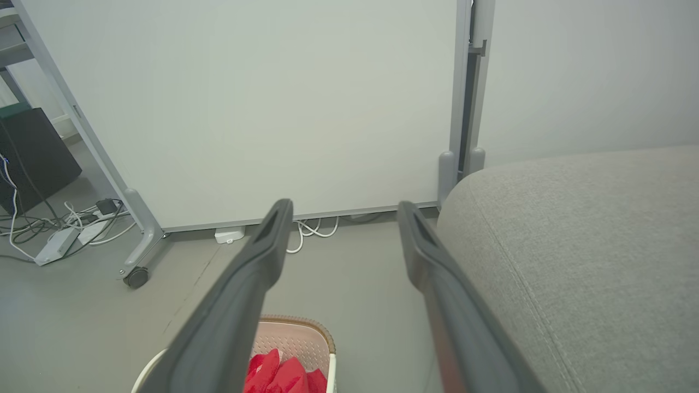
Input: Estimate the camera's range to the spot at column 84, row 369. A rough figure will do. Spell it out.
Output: five hundred eighty-one millimetres
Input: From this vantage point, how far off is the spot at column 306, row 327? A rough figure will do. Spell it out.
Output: four hundred forty-seven millimetres
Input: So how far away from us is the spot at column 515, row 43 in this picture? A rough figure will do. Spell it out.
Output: five hundred sixty-six millimetres
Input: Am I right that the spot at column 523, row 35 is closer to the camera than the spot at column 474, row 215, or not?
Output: no
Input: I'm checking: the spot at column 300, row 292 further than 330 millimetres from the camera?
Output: yes
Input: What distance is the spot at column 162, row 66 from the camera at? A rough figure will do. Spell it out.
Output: six hundred fourteen millimetres
